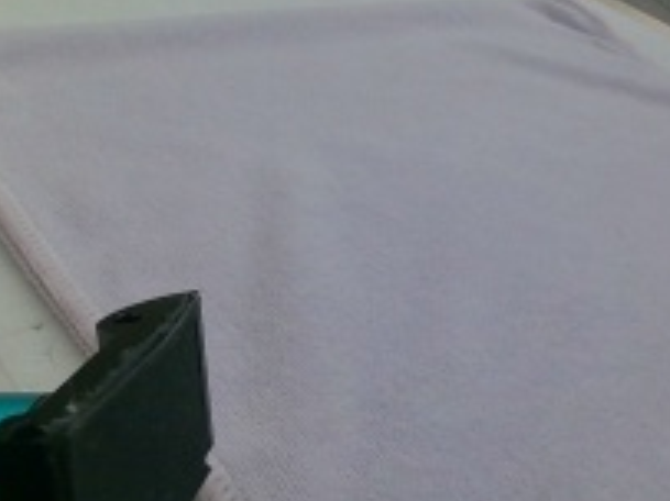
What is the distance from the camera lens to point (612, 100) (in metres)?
0.37

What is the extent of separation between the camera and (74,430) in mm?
67

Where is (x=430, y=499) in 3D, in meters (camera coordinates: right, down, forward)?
(0.022, 0.056, 0.157)

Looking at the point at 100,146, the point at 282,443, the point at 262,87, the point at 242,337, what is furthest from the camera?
the point at 262,87

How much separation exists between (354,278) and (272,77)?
0.13m

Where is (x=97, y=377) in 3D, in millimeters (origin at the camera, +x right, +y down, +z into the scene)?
(-24, 13, 76)

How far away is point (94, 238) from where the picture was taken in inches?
8.21

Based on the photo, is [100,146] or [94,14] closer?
[100,146]

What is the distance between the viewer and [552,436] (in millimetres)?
178

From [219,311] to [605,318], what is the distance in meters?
0.12

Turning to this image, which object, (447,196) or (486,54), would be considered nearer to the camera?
(447,196)

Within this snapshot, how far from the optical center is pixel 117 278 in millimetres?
197

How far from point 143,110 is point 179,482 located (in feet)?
0.66

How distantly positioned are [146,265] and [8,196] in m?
0.05

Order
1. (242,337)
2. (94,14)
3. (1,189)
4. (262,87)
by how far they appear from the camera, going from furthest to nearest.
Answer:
(94,14)
(262,87)
(1,189)
(242,337)

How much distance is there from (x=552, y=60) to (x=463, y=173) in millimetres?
159

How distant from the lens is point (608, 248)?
255 mm

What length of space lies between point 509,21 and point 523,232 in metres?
0.23

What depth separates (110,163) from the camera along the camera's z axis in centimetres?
23.9

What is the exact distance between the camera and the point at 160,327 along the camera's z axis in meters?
0.09

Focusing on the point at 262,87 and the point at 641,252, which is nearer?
the point at 641,252

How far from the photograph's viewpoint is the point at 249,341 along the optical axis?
0.614 feet

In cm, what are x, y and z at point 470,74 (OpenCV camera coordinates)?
(6.8, -8.8, 35.9)
